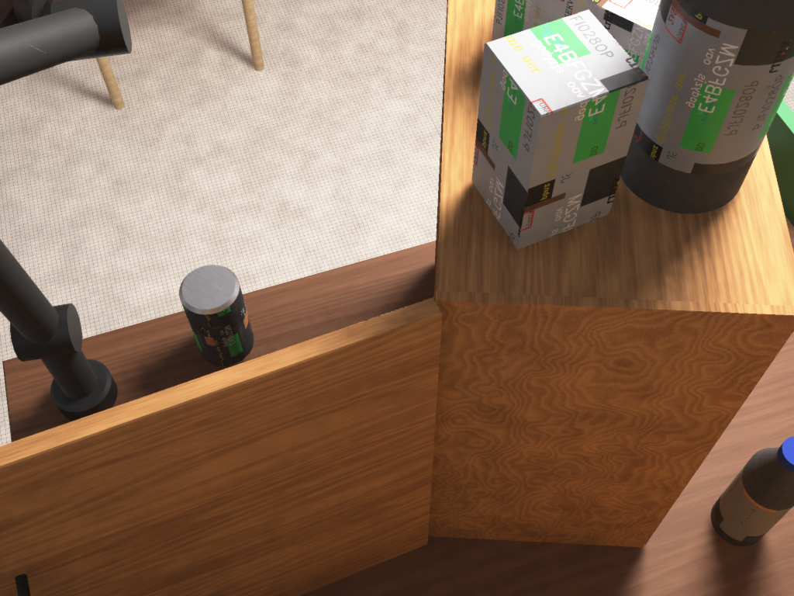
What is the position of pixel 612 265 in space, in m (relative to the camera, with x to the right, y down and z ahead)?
(0.140, -0.022, 0.586)

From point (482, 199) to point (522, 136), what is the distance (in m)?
0.099

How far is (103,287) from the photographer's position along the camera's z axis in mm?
2023

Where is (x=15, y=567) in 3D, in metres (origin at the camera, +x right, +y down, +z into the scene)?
(-0.263, 0.186, 0.618)

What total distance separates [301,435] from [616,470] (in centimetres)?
30.4

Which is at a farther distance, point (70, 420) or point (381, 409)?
point (70, 420)

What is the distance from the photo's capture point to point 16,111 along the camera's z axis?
2.330 meters

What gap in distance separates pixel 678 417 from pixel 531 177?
264mm

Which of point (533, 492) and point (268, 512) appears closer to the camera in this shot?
point (268, 512)

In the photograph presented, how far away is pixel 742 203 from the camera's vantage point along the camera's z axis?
2.011 ft

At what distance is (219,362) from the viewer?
1.053 metres

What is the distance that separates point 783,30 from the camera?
48.0cm

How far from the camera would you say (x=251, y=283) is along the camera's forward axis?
202.6 cm

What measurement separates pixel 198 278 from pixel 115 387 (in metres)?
0.171

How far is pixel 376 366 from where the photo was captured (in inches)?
23.18

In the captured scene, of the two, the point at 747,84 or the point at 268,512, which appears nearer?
the point at 747,84

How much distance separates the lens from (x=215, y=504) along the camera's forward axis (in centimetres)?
66.2

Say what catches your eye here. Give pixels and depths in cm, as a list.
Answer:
- box (554, 126): 50.3 cm
